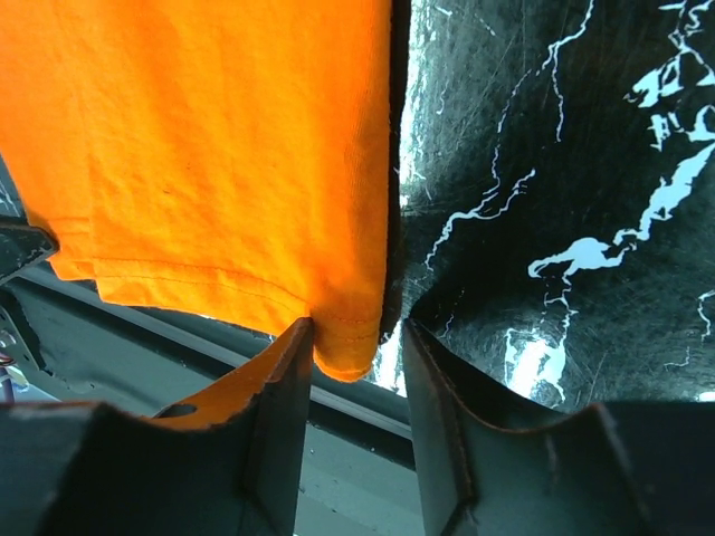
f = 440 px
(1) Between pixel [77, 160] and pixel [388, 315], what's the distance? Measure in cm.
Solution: 14.7 cm
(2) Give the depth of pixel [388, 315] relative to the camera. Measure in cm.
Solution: 15.3 cm
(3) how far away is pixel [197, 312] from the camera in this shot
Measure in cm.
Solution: 19.0 cm
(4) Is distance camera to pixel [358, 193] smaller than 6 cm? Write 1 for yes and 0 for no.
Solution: 0
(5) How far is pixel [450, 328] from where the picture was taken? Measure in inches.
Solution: 5.6 in
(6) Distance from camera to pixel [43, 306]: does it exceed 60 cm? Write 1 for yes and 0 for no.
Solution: 0
